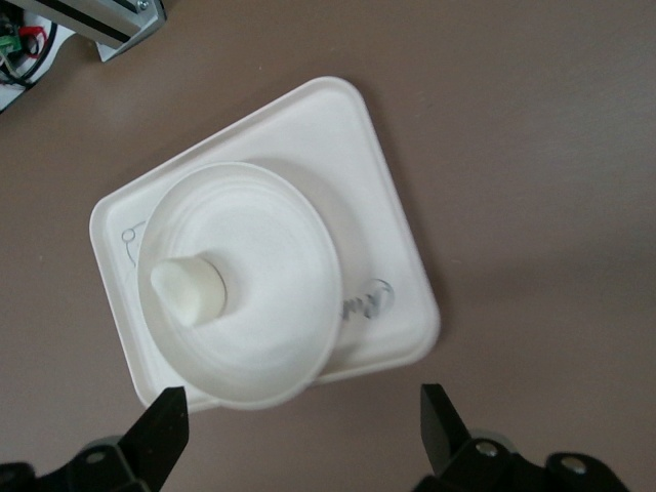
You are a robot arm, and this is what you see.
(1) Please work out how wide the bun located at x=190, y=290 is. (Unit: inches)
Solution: Approximately 1.9 inches.
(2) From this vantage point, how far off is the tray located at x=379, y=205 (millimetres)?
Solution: Around 287 millimetres.
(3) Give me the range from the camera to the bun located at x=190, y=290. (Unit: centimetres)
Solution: 29.6 centimetres from the camera.
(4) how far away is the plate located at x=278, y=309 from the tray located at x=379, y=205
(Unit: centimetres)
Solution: My estimate is 11.8 centimetres.
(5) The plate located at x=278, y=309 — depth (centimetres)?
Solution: I'd estimate 32.3 centimetres.
